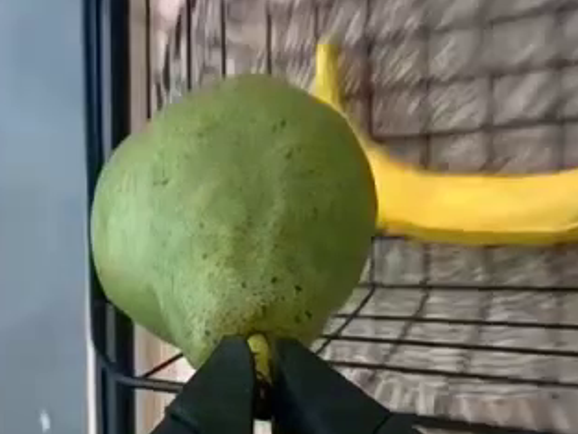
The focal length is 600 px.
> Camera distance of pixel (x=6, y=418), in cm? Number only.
163.7
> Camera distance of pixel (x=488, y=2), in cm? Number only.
30.3
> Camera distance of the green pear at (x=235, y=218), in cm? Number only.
12.0
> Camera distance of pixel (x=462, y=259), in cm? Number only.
30.6
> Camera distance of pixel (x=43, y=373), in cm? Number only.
157.3
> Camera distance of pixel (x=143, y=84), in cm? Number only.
38.2
